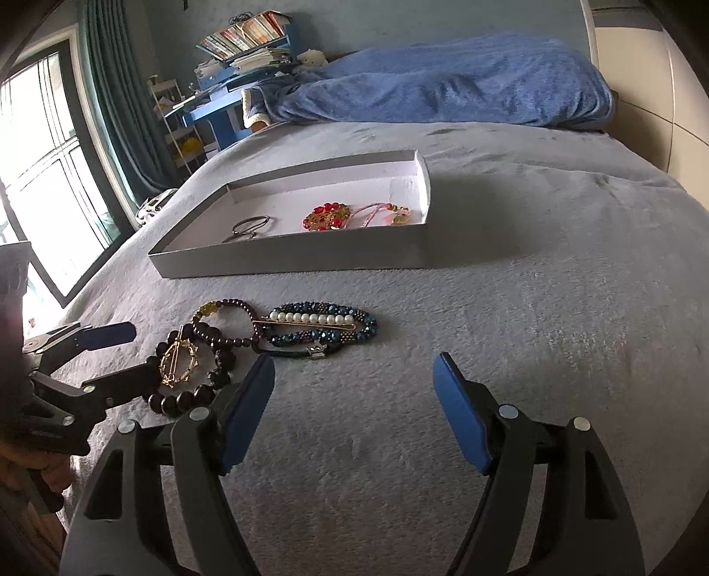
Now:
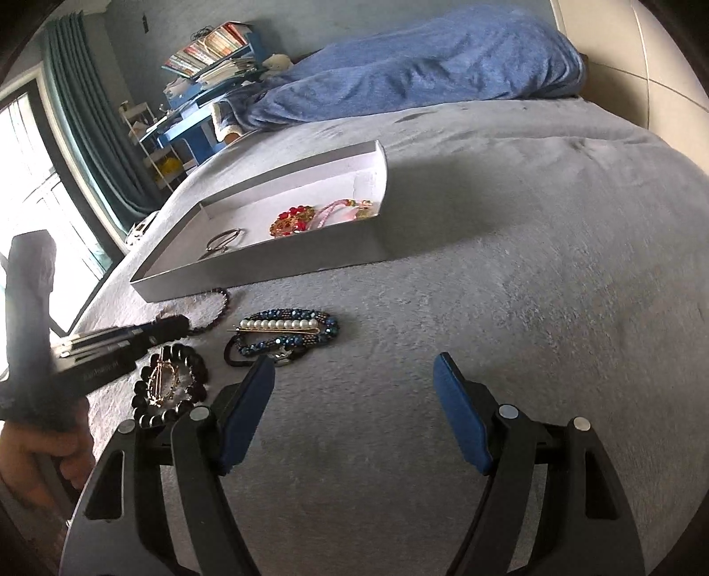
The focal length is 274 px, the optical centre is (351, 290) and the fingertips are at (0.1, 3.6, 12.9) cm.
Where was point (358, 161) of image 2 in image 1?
[394, 167]
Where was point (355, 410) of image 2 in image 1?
[392, 408]
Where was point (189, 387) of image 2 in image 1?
[212, 372]
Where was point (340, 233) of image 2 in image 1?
[380, 235]
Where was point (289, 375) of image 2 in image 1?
[324, 369]
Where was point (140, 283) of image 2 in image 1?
[158, 257]
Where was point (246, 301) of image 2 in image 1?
[276, 290]
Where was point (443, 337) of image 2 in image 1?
[476, 348]
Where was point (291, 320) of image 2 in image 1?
[326, 315]
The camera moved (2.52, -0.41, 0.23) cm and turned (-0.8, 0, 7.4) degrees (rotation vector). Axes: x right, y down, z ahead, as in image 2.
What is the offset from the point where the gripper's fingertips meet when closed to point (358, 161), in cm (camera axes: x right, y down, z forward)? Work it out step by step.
Match in image 1: (394, 167)
Lens distortion: too large to triangulate
Depth ~ 31.2 cm
Right of the camera ~ 0.9 cm
Down from the camera ~ -16.1 cm
Offset = (right, down, depth) - fingertips = (0.9, -16.1, 31.2) - (0.1, 3.6, 12.9) = (0.8, -19.7, 18.3) cm
Between the fingers? no
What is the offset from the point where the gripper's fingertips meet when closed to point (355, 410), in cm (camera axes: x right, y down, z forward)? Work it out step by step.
Match in image 1: (392, 408)
Lens distortion: too large to triangulate
Depth ~ 12.2 cm
Right of the camera ~ 0.2 cm
Down from the camera ~ 5.7 cm
Offset = (right, down, depth) - fingertips = (0.2, 5.7, 12.2) - (0.1, 3.6, 12.9) = (0.1, 2.1, -0.7) cm
Between the fingers? no
